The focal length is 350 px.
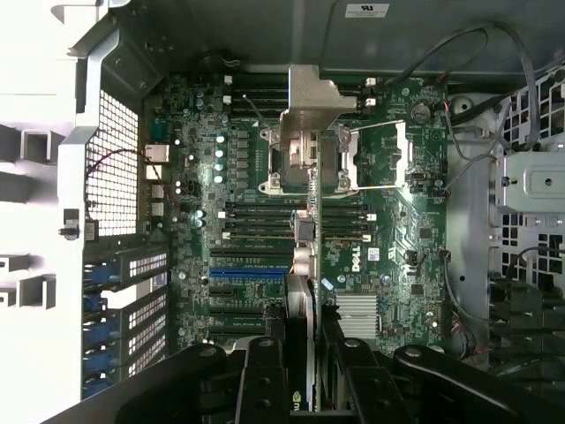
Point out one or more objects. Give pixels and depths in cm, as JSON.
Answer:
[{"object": "drive cage", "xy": [530, 185], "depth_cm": 27.5}]

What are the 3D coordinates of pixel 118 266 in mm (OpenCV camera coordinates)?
(-119, 37, 253)

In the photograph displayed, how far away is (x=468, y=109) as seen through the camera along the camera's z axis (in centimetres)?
36.6

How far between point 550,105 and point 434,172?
109 mm

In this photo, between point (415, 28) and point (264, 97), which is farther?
point (264, 97)

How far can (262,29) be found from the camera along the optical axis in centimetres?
28.4

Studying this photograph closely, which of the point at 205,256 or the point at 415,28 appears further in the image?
the point at 205,256

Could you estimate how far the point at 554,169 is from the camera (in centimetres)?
27.4

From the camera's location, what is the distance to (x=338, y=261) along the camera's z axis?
1.164 ft

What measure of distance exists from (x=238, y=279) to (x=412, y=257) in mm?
179

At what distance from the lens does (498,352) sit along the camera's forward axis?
0.29m

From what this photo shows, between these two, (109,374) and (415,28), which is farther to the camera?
(415,28)

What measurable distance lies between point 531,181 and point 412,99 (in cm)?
13.9

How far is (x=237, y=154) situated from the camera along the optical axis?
35.2 cm

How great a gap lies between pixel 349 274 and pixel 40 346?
34.5 centimetres

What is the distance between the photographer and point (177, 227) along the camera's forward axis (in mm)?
359

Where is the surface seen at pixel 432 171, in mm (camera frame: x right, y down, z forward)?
(154, -46, 354)

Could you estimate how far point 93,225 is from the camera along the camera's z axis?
0.23 m
